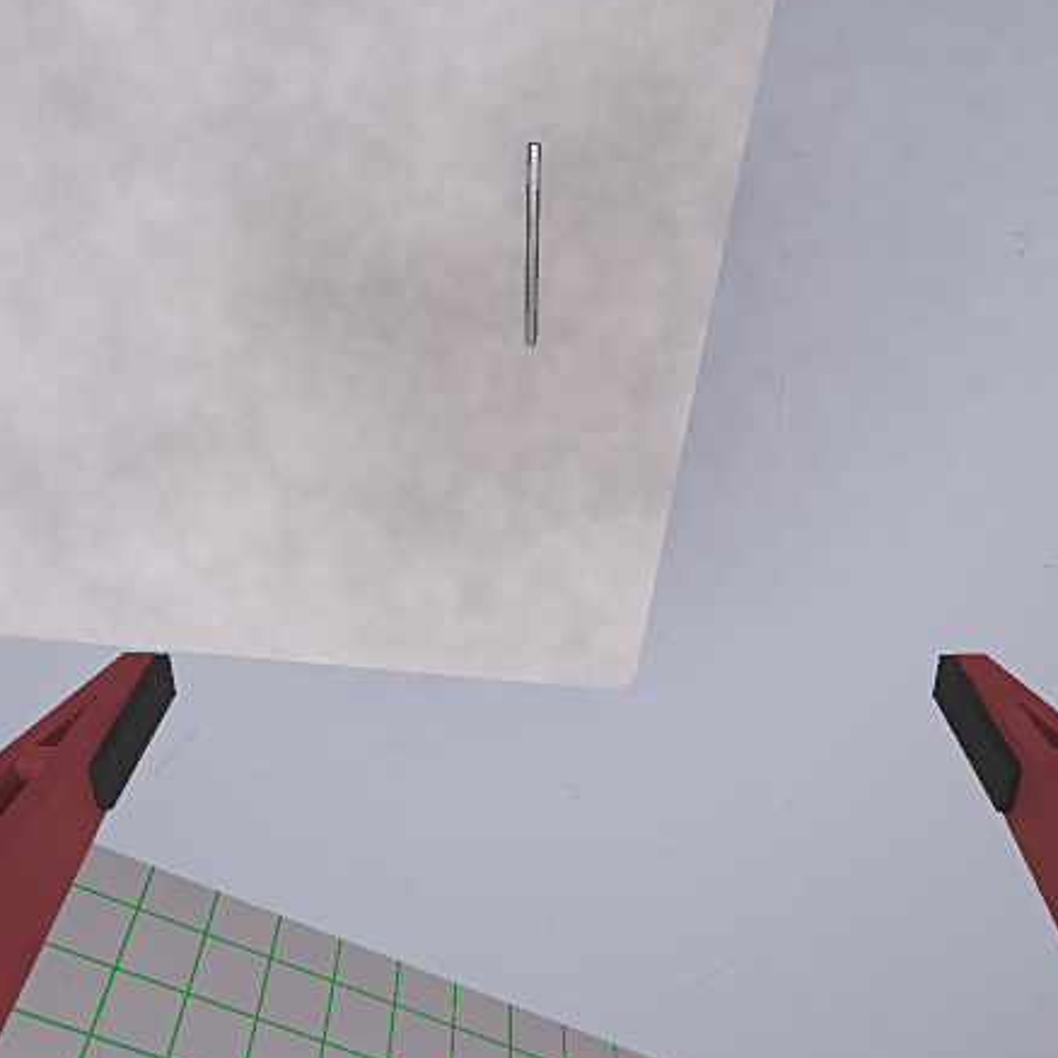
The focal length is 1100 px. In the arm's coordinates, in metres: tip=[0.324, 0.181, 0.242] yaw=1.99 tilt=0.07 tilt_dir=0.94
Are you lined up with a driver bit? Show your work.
Driver bit: pixel (532, 240)
Spot straight below the gripper: (527, 220)
Offset right in the image ≈ 0.002 m
Offset up in the image ≈ -0.006 m
Image right, in the arm's axes = (cos(yaw), sin(yaw)) = (cos(1.99), sin(1.99)) = (-0.407, 0.913)
Image up, in the arm's axes = (-sin(yaw), cos(yaw)) = (-0.913, -0.407)
Move = offset right × image right + offset up × image up = 0.002 × (-0.407, 0.913) + (-0.006) × (-0.913, -0.407) = (0.005, 0.004) m
Goal = tip + move = (0.324, 0.181) + (0.005, 0.004) = (0.329, 0.185) m
Length of the move = √(0.005² + 0.004²) = 0.006 m
Lined up (within 0.02 m)? 0.006 < 0.02, so yes
